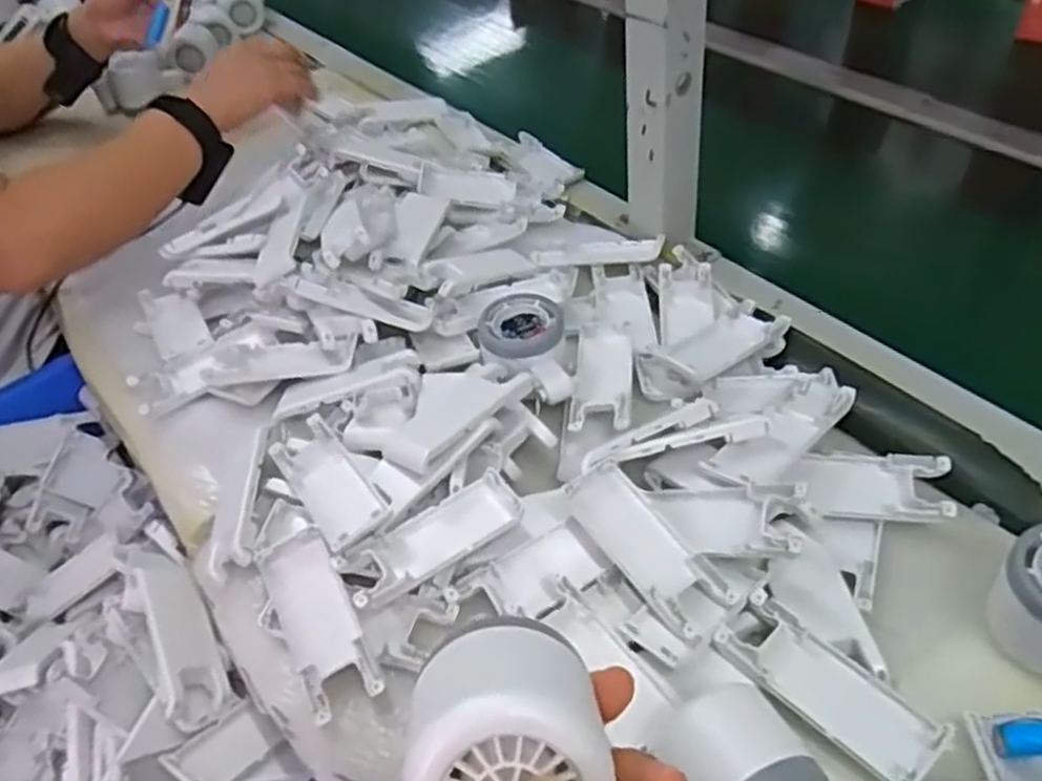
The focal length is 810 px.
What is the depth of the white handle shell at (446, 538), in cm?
46.2
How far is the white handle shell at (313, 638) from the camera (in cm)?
44.1
